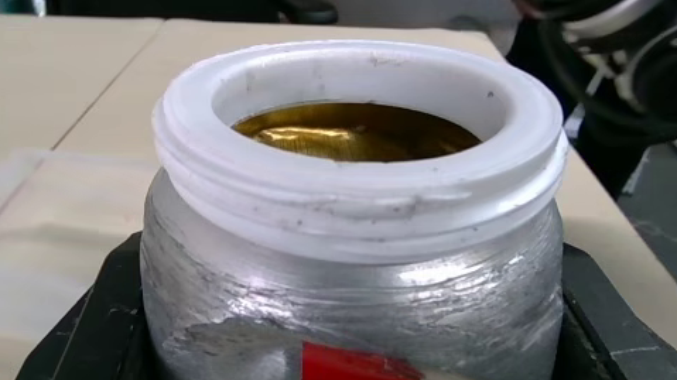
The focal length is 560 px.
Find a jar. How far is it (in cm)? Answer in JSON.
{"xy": [354, 315], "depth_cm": 5.6}
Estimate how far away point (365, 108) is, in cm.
7.9
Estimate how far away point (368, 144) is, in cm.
7.8
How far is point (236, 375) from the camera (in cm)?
6.1
